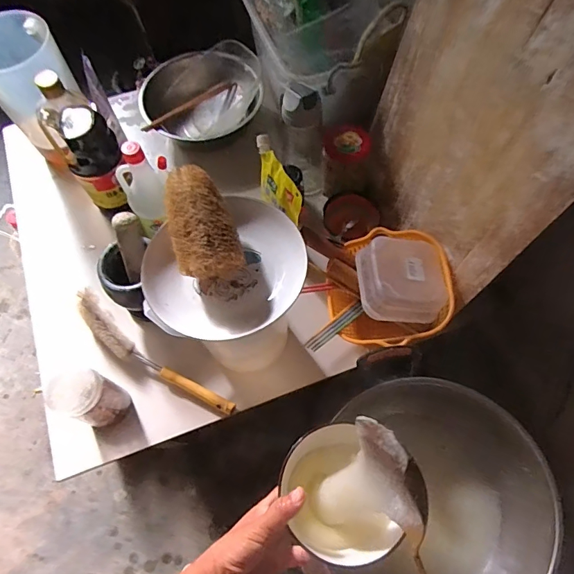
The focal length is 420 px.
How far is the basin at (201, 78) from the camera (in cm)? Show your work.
Endpoints: (139, 92), (262, 92)
Physical span ≈ 26.0 cm
Span in pixels = 262 − 139 = 123 px
Depth = focal length × physical span ÷ span in pixels = 420 × 26.0 ÷ 123 = 88.8 cm
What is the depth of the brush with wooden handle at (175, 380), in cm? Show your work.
Endpoints: (76, 294), (230, 415)
Physical span ≈ 32.1 cm
Span in pixels = √((230 − 76)² + (415 − 294)²) = 196 px
Depth = focal length × physical span ÷ span in pixels = 420 × 32.1 ÷ 196 = 68.8 cm
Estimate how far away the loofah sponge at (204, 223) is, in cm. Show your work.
Endpoints: (184, 164), (218, 280)
Physical span ≈ 14.4 cm
Span in pixels = √((218 − 184)² + (280 − 164)²) = 121 px
Depth = focal length × physical span ÷ span in pixels = 420 × 14.4 ÷ 121 = 50.0 cm
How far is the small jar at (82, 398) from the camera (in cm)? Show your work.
Endpoints: (48, 379), (124, 414)
Physical span ≈ 12.7 cm
Span in pixels = √((124 − 48)² + (414 − 379)²) = 84 px
Depth = focal length × physical span ÷ span in pixels = 420 × 12.7 ÷ 84 = 63.5 cm
